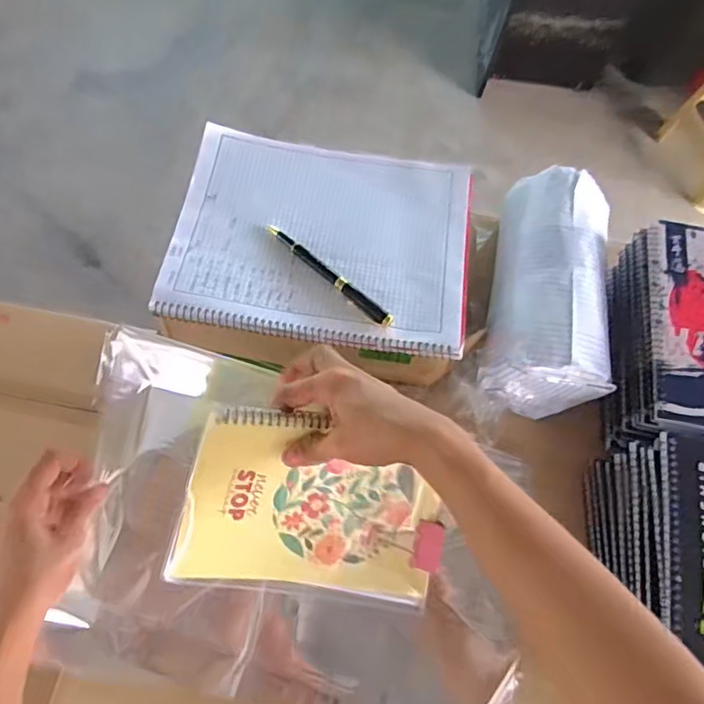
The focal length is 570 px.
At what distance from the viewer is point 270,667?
472 millimetres

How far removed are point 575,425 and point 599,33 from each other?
89.46 inches

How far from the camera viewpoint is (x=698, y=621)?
0.409 m

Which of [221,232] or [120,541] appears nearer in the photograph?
[120,541]

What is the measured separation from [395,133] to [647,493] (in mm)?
1785

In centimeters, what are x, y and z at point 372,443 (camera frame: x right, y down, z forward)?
(1.3, 6.0, 37.5)

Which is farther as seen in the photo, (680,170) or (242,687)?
(680,170)

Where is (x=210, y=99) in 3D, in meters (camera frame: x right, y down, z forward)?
(-0.587, -1.046, 2.307)

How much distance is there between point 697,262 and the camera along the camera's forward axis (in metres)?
0.539

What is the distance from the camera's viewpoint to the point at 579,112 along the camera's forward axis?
2242 mm

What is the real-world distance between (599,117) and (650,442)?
2.163 metres

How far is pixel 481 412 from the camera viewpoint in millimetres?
526

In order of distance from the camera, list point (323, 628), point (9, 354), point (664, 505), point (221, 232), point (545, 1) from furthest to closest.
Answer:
point (545, 1)
point (9, 354)
point (221, 232)
point (323, 628)
point (664, 505)

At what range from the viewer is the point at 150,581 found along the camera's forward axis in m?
0.464

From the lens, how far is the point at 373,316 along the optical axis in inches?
19.82

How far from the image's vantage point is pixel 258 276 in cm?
52.1

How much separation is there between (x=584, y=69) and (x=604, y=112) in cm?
24.2

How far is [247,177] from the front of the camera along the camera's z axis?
22.47 inches

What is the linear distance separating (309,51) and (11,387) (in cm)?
209.8

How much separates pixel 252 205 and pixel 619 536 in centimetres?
44.3

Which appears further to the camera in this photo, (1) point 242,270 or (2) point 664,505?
(1) point 242,270

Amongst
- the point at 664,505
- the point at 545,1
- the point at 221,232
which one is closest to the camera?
the point at 664,505

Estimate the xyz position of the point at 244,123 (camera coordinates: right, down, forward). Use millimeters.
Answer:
(-433, -917, 2245)
